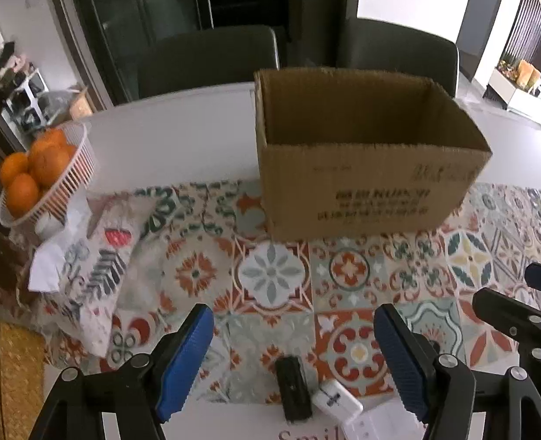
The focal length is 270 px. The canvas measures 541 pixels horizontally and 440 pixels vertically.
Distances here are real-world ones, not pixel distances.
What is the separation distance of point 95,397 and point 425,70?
904 mm

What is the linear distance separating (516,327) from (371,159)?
16.5 cm

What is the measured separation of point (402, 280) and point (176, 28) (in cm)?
157.4

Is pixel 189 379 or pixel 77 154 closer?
pixel 189 379

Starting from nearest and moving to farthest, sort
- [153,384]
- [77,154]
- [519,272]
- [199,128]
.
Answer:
1. [153,384]
2. [519,272]
3. [77,154]
4. [199,128]

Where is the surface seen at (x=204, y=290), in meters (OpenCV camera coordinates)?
(-0.078, 0.081, 0.301)

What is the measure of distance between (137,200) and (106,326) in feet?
0.55

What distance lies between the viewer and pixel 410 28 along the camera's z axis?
0.56 meters

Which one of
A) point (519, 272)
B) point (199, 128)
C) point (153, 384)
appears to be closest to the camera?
point (153, 384)

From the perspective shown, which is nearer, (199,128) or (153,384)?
(153,384)

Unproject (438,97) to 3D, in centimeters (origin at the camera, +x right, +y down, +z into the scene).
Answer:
(21.3, -16.5, 27.3)

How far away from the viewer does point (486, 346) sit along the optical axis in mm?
226

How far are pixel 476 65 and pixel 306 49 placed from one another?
2268 mm

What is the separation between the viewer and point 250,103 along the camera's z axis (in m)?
0.50

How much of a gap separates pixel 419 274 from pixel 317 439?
0.23 meters

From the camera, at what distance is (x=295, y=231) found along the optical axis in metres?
0.30

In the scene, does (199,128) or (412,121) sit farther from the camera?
(199,128)

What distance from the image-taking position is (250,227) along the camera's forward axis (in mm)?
343

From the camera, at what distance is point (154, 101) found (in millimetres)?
549

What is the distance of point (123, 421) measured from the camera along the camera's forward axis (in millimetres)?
47

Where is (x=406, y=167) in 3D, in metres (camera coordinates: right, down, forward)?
(0.119, -0.048, 0.212)

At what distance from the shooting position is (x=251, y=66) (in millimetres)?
554

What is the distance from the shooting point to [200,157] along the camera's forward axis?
422mm
